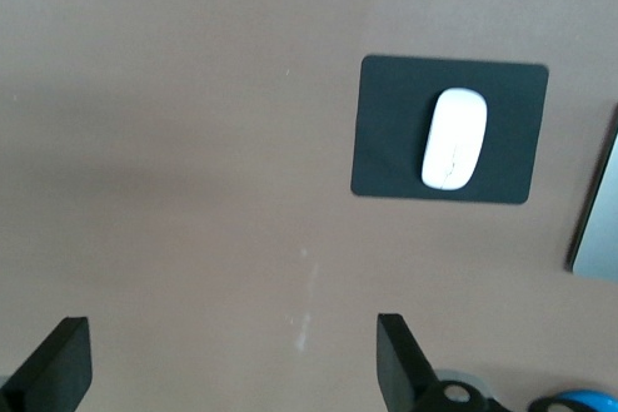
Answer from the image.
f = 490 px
The gap from the gripper tips to the white mouse near (460, 109) is around 43 centimetres.
